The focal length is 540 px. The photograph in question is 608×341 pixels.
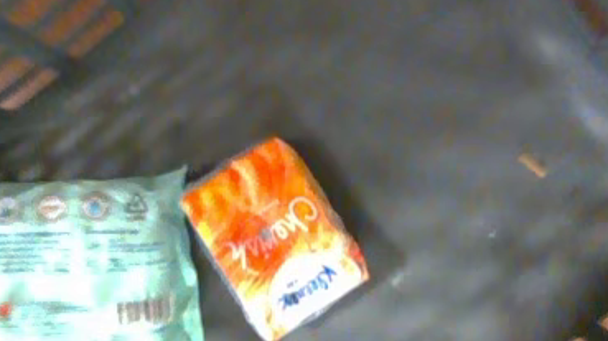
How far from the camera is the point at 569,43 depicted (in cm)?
24.0

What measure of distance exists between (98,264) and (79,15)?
0.098 m

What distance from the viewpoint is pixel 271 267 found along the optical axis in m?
0.222

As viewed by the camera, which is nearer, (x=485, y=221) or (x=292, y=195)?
(x=292, y=195)

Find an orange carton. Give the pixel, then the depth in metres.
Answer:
(271, 236), 0.222 metres

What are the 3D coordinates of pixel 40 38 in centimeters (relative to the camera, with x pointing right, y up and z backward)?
(-9.4, 4.7, -18.5)

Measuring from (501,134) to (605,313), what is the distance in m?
0.090

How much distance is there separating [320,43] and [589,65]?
4.43 inches

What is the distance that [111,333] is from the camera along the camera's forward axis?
0.217m

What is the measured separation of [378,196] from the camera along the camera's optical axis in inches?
9.80

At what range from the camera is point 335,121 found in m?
0.245

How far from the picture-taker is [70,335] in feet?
0.700

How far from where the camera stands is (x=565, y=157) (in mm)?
253

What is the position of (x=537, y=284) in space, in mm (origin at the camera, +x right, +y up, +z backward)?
(108, -53, -257)

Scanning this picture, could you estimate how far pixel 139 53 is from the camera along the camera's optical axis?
0.236 meters

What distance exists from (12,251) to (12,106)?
0.060 metres

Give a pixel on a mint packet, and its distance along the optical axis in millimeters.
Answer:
(53,262), 211 millimeters
